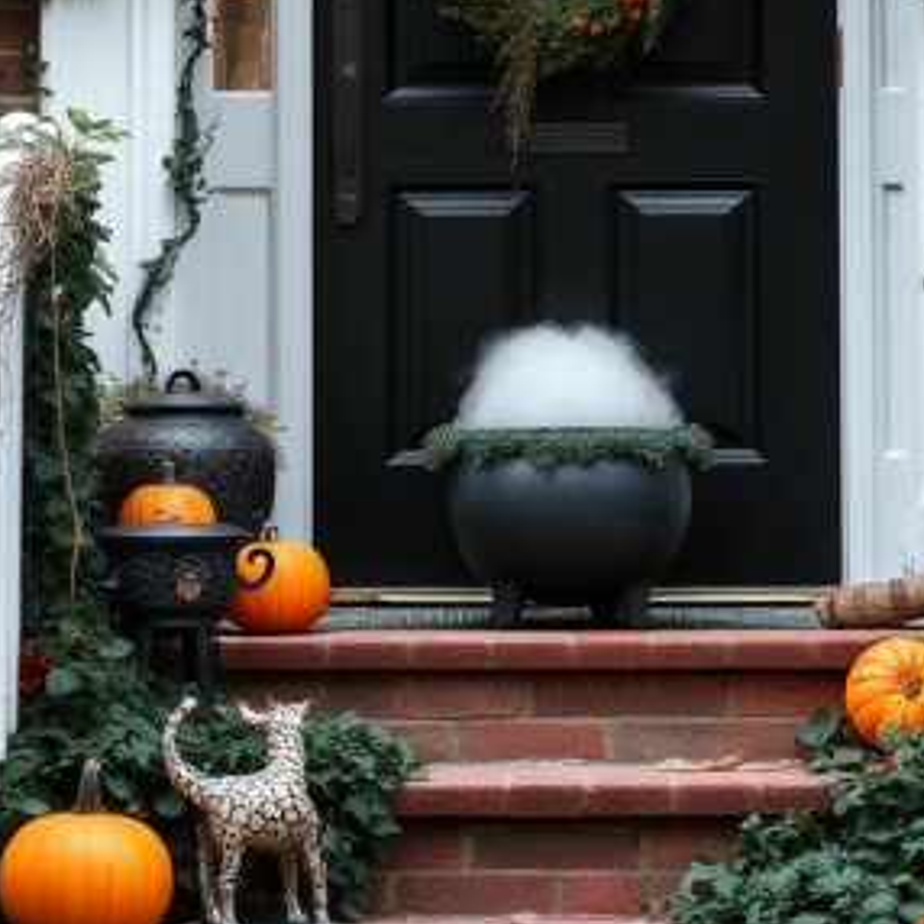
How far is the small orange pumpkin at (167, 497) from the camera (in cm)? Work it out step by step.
Edges: (116, 515), (217, 513)
Real span: about 16.3 cm
Span in pixels = sqrt((217 - 116)^2 + (515 - 513)^2) = 101 px
Focal length: about 3560 px
Distance = focal length * real span / span in pixels = 3560 * 16.3 / 101 = 574.5 cm
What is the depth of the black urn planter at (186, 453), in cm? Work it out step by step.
Edges: (94, 456), (277, 455)
Real span: about 30.2 cm
Span in pixels = sqrt((277 - 94)^2 + (456 - 455)^2) = 183 px
Distance = focal length * real span / span in pixels = 3560 * 30.2 / 183 = 587.5 cm
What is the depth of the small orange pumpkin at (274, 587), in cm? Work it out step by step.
Edges: (233, 589), (332, 589)
Real span: about 16.5 cm
Span in pixels = 332 - 233 = 99 px
Distance = focal length * real span / span in pixels = 3560 * 16.5 / 99 = 593.3 cm
